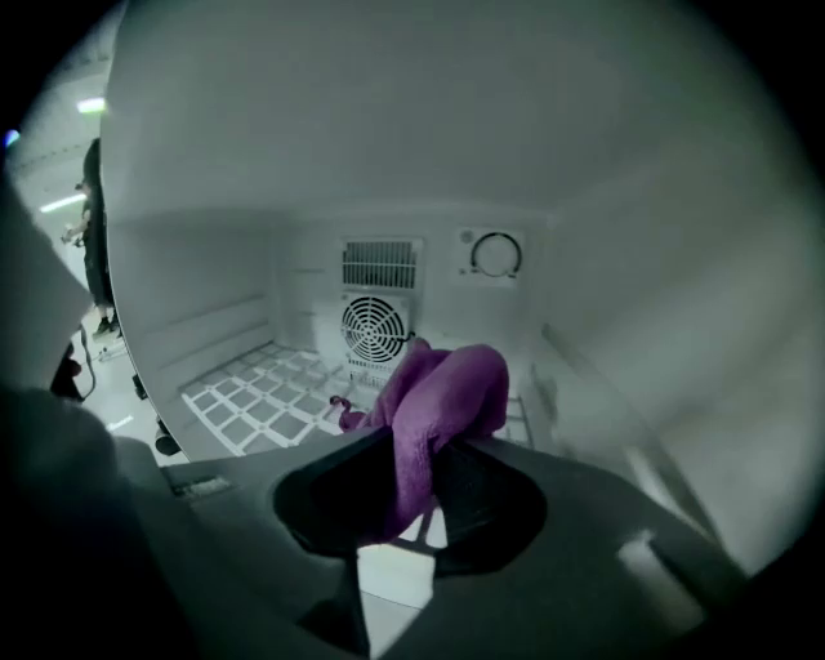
Depth comparison of the purple cloth at x=428, y=409 and the round fan grille: the farther is the round fan grille.
Side to side, the width of the slotted vent at x=370, y=262 is about 45 mm.
